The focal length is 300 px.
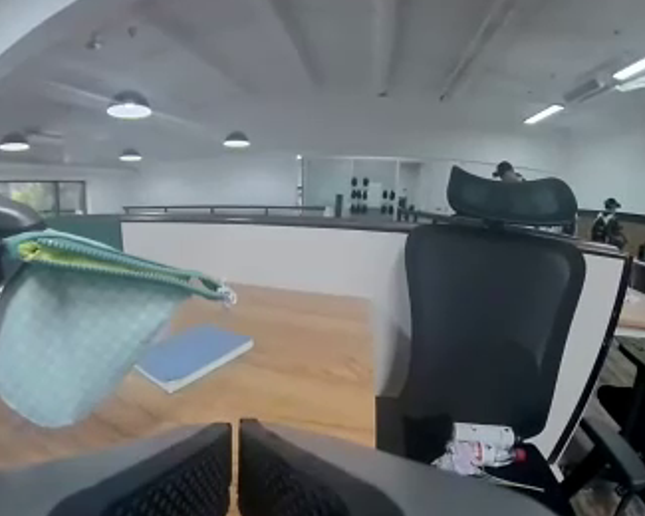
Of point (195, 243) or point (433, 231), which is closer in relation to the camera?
point (433, 231)

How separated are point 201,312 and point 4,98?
5184 millimetres

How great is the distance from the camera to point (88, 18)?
108.9cm

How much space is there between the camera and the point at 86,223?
3.263 feet

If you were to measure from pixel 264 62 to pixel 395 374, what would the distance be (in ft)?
15.628

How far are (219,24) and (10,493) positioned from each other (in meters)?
4.345

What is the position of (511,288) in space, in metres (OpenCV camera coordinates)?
(0.512, 0.076, 0.788)

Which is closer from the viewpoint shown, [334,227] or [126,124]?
[334,227]

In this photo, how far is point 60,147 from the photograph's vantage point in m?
4.246

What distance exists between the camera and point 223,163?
18.572ft

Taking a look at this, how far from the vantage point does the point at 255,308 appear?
2.547ft

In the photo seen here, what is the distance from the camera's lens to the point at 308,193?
6035 millimetres

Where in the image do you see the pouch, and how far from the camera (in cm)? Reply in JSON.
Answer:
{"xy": [70, 328], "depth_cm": 16.4}

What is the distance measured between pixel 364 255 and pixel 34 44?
7.555ft

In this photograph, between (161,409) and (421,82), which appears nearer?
(161,409)

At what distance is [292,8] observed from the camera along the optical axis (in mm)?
3026

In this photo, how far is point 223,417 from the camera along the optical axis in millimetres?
367

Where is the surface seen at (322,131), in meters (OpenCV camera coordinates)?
(0.067, -2.406, 5.626)
